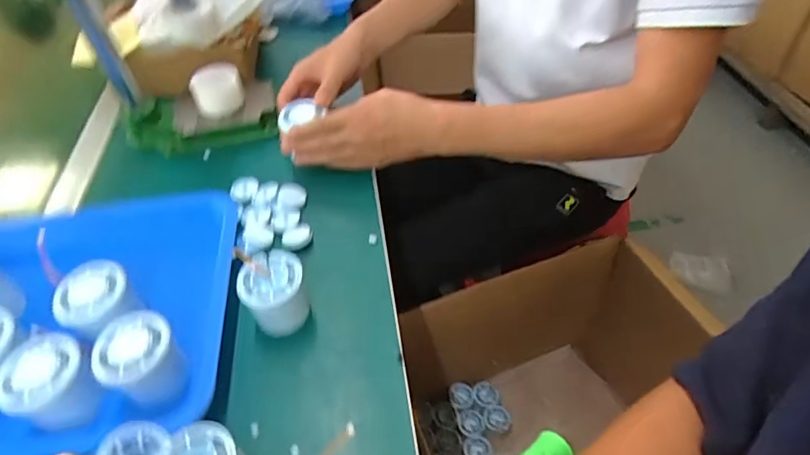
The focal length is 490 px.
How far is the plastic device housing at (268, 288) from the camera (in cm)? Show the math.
Opposite edges: (273, 249), (272, 337)
Real size ≈ 8.0 cm
Size in pixels = √((273 - 272)² + (337 - 249)²) = 88 px
Depth = focal length · real size / size in pixels = 490 · 8.0 / 88 = 44.5 cm
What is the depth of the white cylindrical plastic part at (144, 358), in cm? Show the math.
Opposite edges: (145, 310), (145, 406)
Real size ≈ 7.8 cm
Size in pixels = 406 - 310 = 96 px
Depth = focal length · real size / size in pixels = 490 · 7.8 / 96 = 39.8 cm
